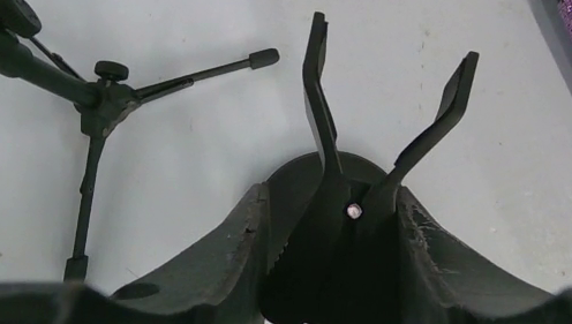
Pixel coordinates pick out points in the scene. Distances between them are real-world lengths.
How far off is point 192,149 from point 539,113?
0.827 feet

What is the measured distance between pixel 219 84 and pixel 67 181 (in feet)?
0.43

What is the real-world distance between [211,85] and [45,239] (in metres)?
0.16

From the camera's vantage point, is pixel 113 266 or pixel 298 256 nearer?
pixel 298 256

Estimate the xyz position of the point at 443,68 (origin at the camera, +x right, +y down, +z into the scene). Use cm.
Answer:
(11.6, -6.9, 35.1)

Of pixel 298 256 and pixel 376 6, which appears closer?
pixel 298 256

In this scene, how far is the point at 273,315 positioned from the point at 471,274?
5.9 centimetres

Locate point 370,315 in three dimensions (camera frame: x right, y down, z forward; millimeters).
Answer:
(21, 37, 121)

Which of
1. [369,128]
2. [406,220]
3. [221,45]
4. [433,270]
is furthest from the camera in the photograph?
[221,45]

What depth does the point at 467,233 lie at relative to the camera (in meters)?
0.33

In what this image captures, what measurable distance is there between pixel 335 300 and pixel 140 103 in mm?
279

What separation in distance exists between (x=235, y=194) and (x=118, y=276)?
9.9 centimetres

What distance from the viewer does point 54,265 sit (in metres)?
0.37

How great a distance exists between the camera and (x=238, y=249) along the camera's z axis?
97mm

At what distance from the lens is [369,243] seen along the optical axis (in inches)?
4.81

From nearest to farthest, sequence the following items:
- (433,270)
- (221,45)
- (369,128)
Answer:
1. (433,270)
2. (369,128)
3. (221,45)

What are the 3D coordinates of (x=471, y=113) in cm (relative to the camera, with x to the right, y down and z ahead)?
(13.3, -3.5, 34.3)

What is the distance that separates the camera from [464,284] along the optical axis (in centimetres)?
7.4

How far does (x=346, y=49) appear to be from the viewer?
1.195 feet

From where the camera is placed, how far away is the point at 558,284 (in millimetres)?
318

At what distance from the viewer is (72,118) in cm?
38.9

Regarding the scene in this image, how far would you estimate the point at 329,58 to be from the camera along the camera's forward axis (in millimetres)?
365

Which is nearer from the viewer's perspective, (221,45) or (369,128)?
(369,128)
